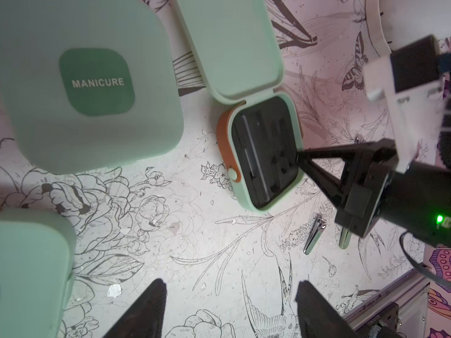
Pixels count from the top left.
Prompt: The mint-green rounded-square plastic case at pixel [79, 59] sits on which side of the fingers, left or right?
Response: left

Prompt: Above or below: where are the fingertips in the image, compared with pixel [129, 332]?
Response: above

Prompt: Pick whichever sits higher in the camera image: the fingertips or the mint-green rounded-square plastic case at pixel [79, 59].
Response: the mint-green rounded-square plastic case at pixel [79, 59]

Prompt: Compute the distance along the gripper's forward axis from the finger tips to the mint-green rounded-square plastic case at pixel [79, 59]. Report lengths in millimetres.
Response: 86

